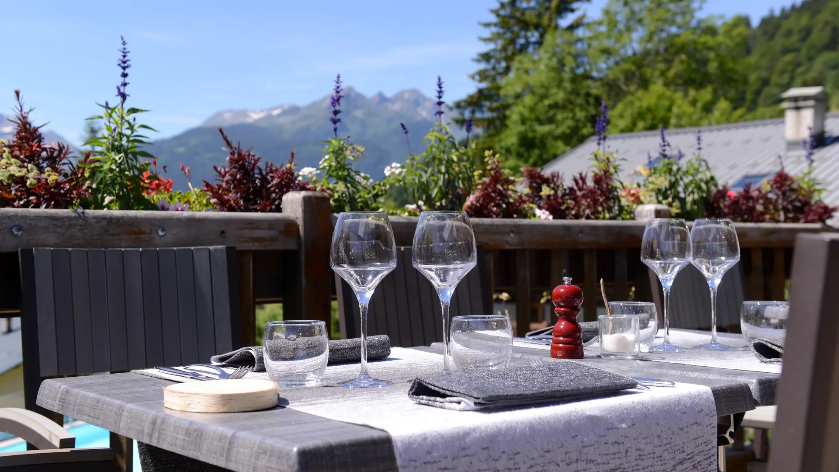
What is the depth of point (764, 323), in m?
1.750
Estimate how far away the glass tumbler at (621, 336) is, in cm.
160.3
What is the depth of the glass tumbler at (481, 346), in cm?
130.2
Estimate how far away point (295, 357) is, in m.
1.247
